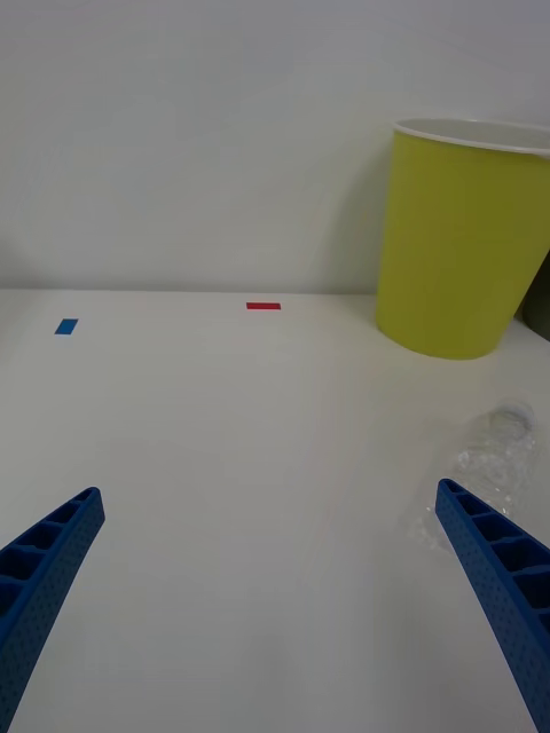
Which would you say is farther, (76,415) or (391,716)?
(76,415)

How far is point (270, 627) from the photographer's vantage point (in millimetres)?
266

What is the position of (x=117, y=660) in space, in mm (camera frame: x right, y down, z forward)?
(-86, 162, 247)

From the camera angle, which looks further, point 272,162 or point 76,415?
point 272,162

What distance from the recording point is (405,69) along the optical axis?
1.651 feet

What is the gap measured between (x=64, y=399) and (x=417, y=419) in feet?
1.114

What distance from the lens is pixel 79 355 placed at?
0.491 m

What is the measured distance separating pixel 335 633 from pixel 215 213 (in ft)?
1.615

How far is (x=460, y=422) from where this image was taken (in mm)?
434

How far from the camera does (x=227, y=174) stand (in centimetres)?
55.6

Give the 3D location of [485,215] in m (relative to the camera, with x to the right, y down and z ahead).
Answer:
(0.197, -0.143, 0.417)

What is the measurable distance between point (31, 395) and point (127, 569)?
22.3cm

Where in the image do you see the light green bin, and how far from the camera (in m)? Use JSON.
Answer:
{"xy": [458, 245], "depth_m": 0.444}

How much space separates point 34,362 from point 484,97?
1.946ft

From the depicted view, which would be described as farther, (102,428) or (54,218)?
(54,218)

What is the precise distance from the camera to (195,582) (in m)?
0.286

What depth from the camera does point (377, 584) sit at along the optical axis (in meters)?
0.290

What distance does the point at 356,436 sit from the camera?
0.408m
